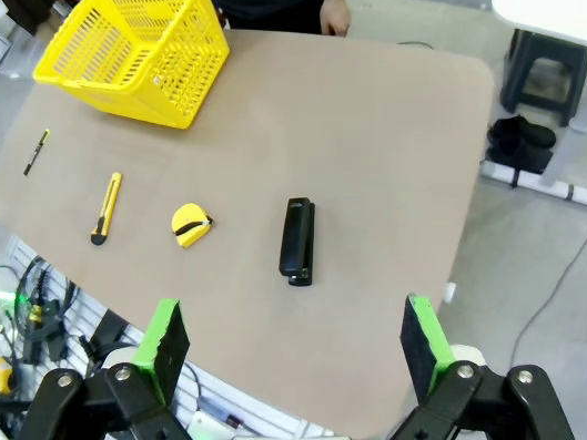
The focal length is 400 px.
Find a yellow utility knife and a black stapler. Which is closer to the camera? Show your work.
Yellow utility knife: at (98, 237), depth ~ 68.4 cm
Black stapler: at (297, 235), depth ~ 53.0 cm
Depths: 53.0 < 68.4
Closer: black stapler
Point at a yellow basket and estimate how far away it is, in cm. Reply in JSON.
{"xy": [162, 74], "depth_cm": 62.1}
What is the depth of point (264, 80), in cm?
70.8
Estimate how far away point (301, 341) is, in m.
0.513
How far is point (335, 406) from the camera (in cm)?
46.5
